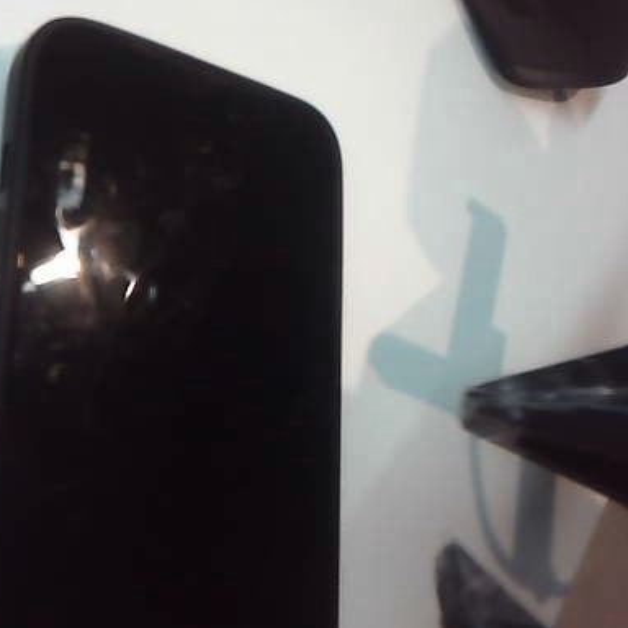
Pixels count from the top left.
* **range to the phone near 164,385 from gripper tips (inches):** 2
